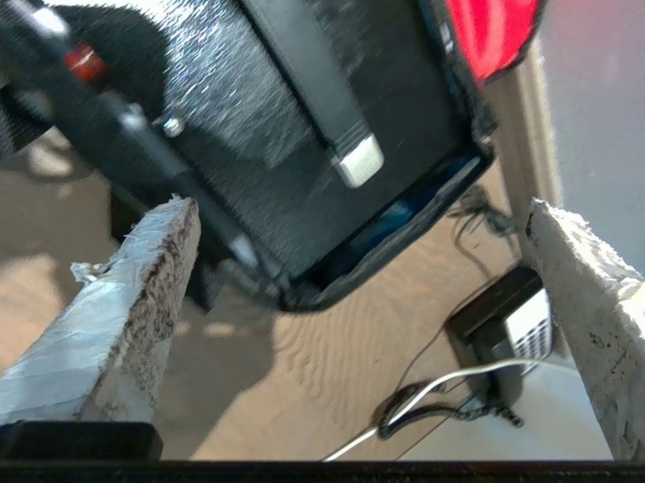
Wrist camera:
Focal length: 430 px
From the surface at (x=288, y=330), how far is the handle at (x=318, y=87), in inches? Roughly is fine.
13 inches.

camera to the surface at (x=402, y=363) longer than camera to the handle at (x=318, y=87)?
Yes.

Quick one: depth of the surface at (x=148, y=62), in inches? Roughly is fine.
8 inches.

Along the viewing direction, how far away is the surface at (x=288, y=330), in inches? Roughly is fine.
20 inches.

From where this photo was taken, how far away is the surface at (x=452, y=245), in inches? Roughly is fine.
23 inches.

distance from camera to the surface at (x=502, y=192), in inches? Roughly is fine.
22 inches.

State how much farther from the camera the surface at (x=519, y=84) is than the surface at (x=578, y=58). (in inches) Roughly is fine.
3 inches.

